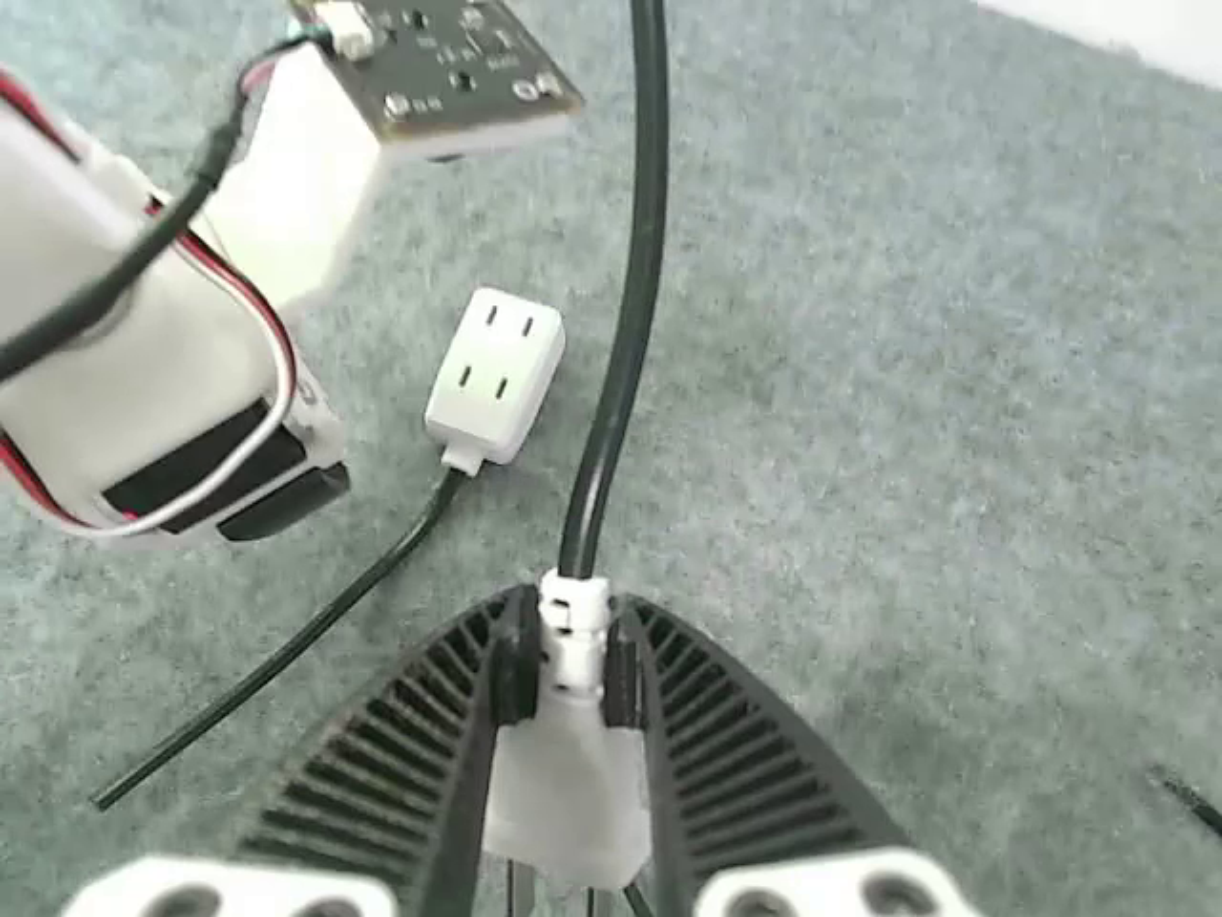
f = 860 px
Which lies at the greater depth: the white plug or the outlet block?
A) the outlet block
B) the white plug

A) the outlet block

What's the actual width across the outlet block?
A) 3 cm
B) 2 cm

A) 3 cm

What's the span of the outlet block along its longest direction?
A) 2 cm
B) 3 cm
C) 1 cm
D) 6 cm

D) 6 cm

